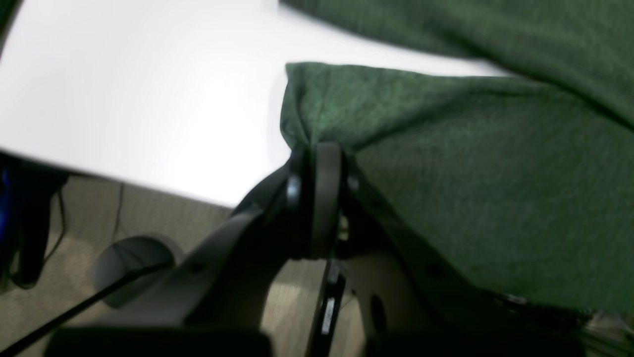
The distance from the camera to the spot at pixel (554, 168) is 15.6 centimetres.
The spot at pixel (554, 168) and the spot at pixel (229, 110) sit about 18.8 centimetres from each other.
Measured from the camera, the spot at pixel (365, 120) is 13.9 centimetres away.
The spot at pixel (179, 69) sits 14.2 centimetres from the camera.
The scene depth at the spot at pixel (446, 192) is 14.8 centimetres.
The straight-line distance between the spot at pixel (179, 69) and the spot at pixel (354, 104) is 9.5 centimetres.
The distance between the camera and the spot at pixel (229, 110) comes out to 14.4 centimetres.
